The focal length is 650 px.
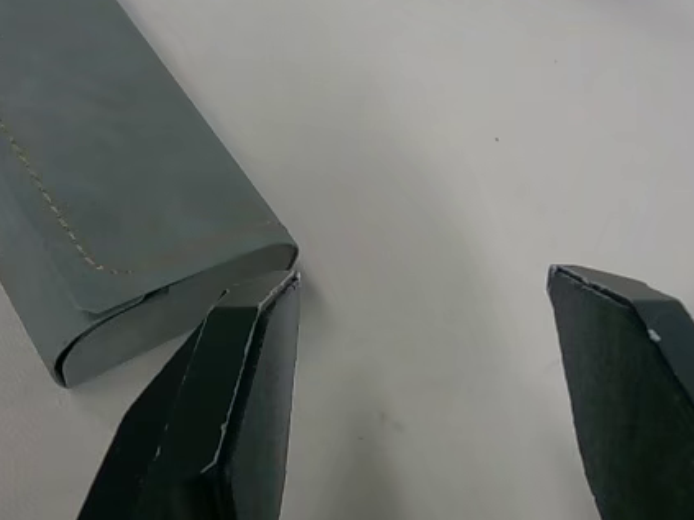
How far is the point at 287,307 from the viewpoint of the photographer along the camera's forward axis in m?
0.10

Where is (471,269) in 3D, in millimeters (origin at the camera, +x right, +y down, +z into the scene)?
(29, 2, 152)

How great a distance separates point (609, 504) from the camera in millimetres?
78

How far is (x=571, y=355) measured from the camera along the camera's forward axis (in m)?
0.09

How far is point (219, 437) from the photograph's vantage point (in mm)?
62

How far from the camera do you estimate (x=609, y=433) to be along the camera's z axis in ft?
0.26

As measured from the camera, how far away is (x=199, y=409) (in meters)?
0.07

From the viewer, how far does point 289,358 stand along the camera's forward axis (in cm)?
9.9

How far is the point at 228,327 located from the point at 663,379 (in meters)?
0.05

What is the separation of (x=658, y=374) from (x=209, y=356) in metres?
0.05

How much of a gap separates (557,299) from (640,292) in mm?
23

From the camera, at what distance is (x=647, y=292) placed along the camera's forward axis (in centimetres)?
7.8

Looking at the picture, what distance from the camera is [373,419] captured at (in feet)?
0.37

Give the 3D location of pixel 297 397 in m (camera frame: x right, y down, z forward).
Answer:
(-0.008, 0.023, 0.109)

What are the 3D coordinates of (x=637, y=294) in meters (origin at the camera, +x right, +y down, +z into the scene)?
(0.035, 0.004, 0.077)

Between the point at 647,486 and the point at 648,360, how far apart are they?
0.044ft
